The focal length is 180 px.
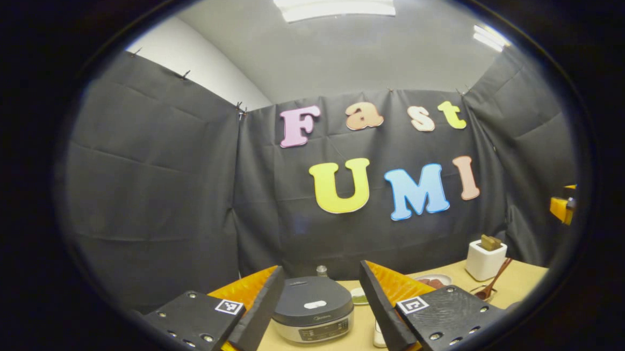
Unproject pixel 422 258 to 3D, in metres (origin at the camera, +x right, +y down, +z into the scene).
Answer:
(0.612, 0.531, 0.714)

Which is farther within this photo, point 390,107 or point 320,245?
point 390,107

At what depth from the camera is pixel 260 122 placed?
4.247 feet

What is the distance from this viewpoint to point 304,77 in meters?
2.418

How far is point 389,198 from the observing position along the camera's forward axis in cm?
87.8

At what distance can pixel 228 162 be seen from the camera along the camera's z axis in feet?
3.772

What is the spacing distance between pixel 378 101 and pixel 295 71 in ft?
6.243

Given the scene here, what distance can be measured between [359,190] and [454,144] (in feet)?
2.517

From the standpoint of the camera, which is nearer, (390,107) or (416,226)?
(416,226)

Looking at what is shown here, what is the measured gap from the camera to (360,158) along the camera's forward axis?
0.988m

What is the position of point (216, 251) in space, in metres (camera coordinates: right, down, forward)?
(-0.583, 0.512, 0.823)

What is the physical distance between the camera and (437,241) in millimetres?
714

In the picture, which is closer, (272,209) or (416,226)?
(416,226)

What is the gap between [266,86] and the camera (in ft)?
8.701

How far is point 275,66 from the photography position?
2.172m

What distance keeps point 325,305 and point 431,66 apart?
3.043m

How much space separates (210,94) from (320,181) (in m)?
1.162

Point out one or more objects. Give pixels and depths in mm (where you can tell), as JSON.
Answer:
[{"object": "wooden spoon", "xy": [488, 291]}, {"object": "pale oval button", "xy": [315, 305], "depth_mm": 306}, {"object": "white chopstick holder", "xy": [485, 261]}]
